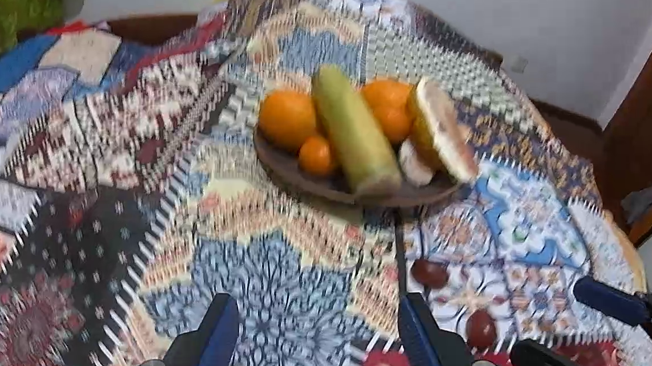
With the gripper fingers opening to 2 cm, is the corn cob at pixel (357, 133) narrow enough to fit between them? Answer: no
Using the wrist camera's axes, express the position of the corn cob at pixel (357, 133) relative to the dark plate at pixel (288, 181) as left/right, up/down and forward/back distances. Answer: right 4.9 cm, up 3.0 cm and back 3.8 cm
